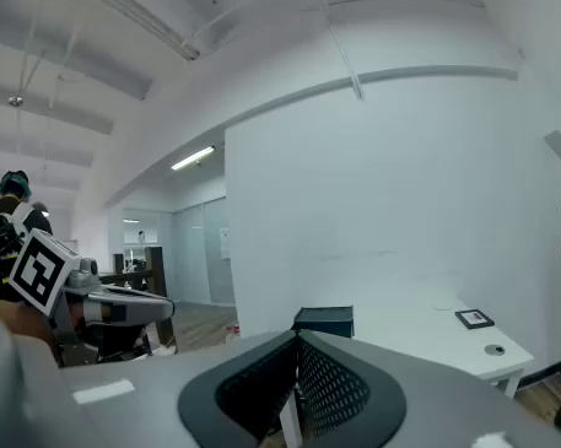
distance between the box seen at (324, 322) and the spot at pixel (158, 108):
270.4 centimeters.
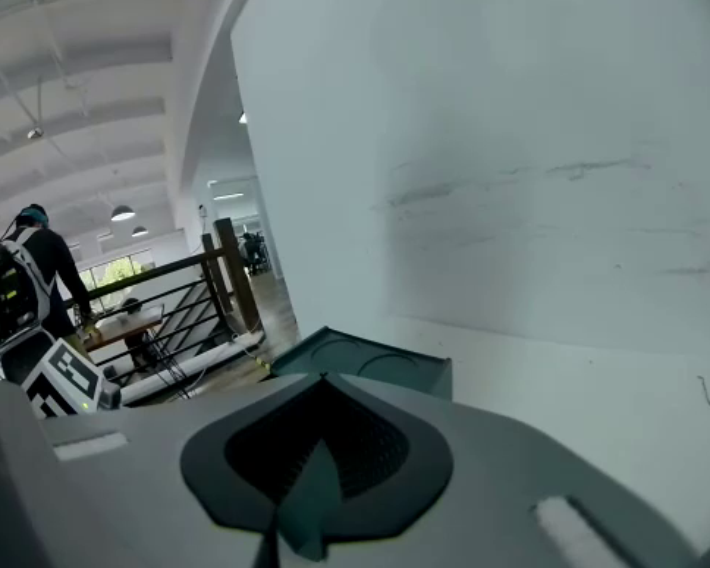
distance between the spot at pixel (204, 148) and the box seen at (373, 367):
265.3 centimeters.
